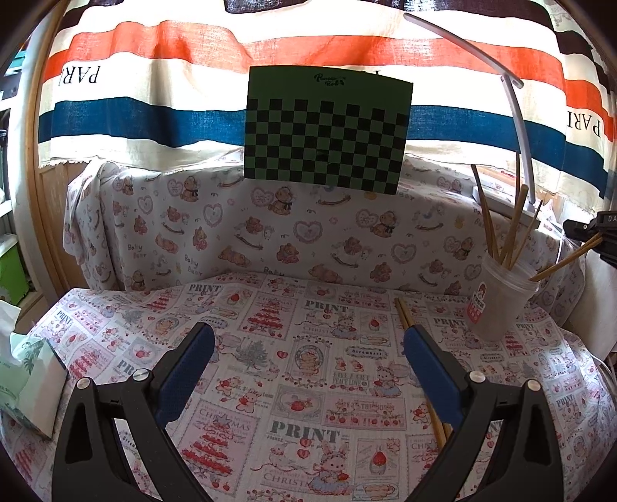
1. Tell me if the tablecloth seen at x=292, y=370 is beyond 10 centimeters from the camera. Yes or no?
yes
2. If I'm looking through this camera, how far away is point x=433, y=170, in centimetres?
34.1 centimeters
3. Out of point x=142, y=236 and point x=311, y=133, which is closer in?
point x=311, y=133
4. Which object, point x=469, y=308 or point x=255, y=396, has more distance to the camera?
point x=469, y=308
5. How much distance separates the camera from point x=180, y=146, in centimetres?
28.5 centimeters
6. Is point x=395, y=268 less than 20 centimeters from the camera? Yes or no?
no
